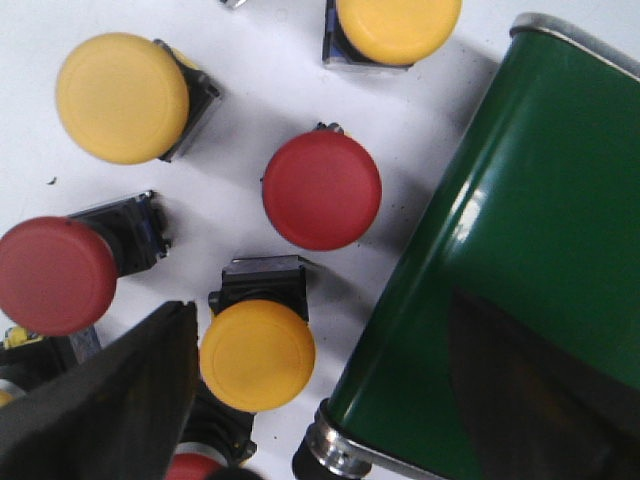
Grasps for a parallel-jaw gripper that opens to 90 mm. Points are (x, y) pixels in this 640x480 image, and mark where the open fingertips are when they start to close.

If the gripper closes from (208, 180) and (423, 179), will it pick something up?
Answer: Yes

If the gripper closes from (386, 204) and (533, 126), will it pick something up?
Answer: No

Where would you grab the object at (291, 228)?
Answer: [[243, 216], [392, 146]]

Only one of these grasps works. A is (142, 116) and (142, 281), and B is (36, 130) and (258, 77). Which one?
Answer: B

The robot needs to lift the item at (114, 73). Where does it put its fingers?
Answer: [[139, 188], [157, 13]]

